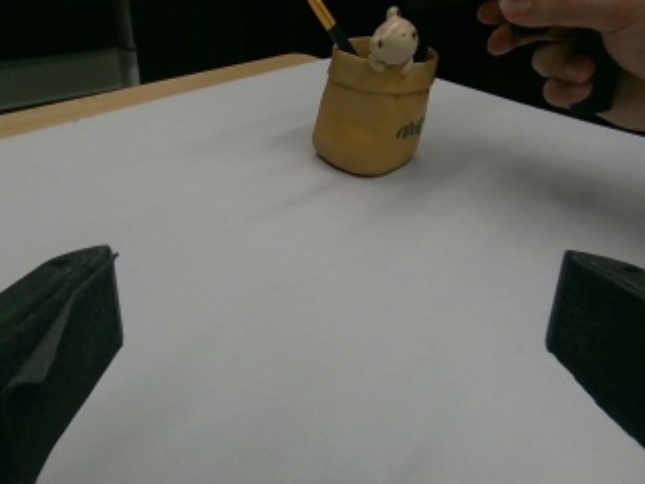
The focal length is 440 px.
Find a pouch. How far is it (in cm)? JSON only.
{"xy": [369, 124], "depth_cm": 29.1}
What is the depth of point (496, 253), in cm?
25.7
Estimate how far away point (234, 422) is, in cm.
16.0
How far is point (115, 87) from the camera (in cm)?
165.2
